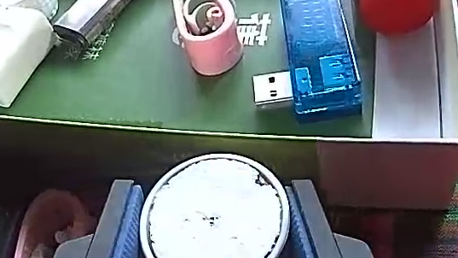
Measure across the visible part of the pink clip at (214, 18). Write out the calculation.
Physical span ≈ 2.3 cm
Opposite edges: (176, 26), (235, 14)
Apparent span = √((235 − 176)² + (26 − 14)²) = 60 px
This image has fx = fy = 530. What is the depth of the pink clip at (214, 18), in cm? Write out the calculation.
Depth = focal length × physical span ÷ apparent span = 530 × 2.3 ÷ 60 = 20.3 cm
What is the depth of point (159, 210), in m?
0.113
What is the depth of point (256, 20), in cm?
21.0
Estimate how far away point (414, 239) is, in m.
0.135
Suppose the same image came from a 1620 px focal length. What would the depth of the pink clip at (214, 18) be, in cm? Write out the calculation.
Depth = focal length × physical span ÷ apparent span = 1620 × 2.3 ÷ 60 = 62.1 cm
